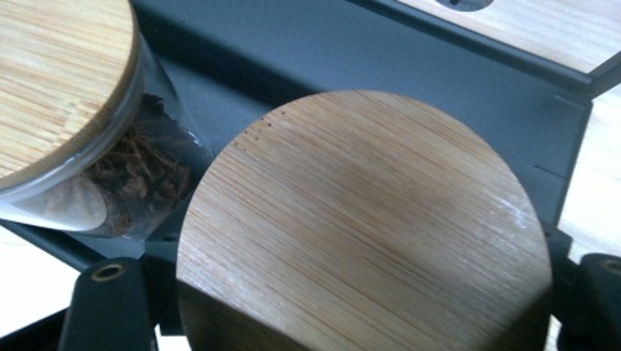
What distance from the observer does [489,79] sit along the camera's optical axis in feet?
0.573

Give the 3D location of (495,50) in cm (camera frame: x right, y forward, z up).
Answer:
(10.3, 17.5, 6.9)

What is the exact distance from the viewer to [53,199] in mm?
78

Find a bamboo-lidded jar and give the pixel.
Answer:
(365,225)

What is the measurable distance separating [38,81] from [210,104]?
10.0cm

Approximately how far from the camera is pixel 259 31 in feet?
0.600

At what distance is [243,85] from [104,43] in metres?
0.101

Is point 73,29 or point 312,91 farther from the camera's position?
point 312,91

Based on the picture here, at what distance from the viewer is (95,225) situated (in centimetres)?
10.6

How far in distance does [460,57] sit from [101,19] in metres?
0.173

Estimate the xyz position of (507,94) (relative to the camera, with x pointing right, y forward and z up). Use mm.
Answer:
(107, 172, 44)

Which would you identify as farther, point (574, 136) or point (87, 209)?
point (574, 136)

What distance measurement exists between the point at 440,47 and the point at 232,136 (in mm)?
127

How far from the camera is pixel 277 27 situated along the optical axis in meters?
0.184

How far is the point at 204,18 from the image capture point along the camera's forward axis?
0.185 meters

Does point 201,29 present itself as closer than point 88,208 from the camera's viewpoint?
No

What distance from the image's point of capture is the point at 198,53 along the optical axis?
178mm

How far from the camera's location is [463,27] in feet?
0.591
